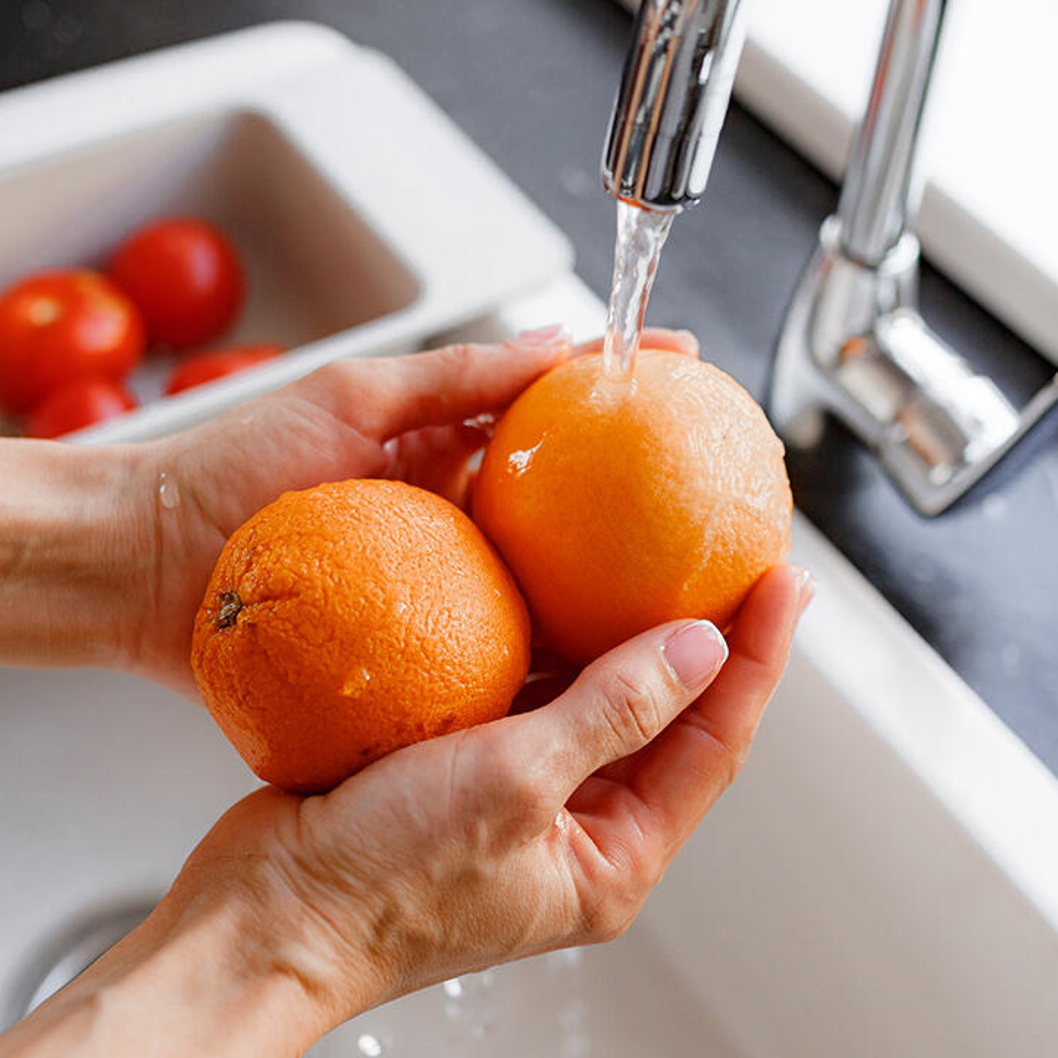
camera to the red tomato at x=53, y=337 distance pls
The camera is separated from the red tomato at x=53, y=337 by 25.0 in.
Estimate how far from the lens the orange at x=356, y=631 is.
Seen from the camera, the orange at x=356, y=631 lies at a depth of 16.7 in.
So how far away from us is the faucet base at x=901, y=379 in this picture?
In this image, the depth of the faucet base at x=901, y=379 is roughly 21.6 in.
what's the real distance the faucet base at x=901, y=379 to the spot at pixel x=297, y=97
The faucet base at x=901, y=379 and the spot at pixel x=297, y=97 are 9.8 in apart.
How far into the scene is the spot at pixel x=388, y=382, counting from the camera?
The distance between the lens and the spot at pixel x=388, y=382 is 20.6 in.
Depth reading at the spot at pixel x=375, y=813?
The distance between the camera and the spot at pixel x=375, y=813 comes out to 16.9 in.
